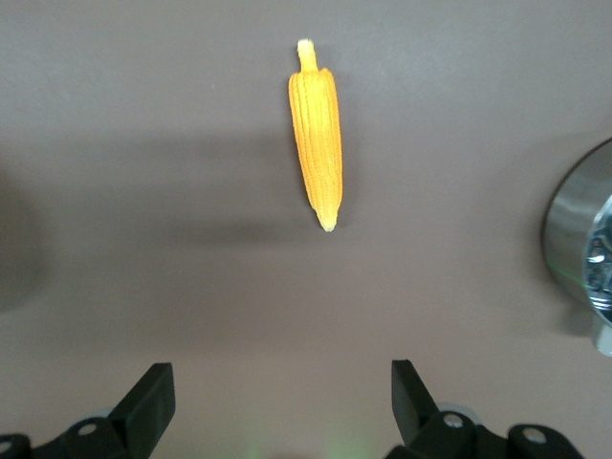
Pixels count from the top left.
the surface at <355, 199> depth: 17.7 inches.
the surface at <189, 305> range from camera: 20.1 inches.
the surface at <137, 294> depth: 20.0 inches.
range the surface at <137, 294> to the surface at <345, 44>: 16.3 inches.
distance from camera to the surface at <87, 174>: 17.8 inches.
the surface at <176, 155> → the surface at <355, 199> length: 8.7 inches.
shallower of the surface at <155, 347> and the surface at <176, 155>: The surface at <176, 155>.
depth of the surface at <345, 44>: 15.4 inches.
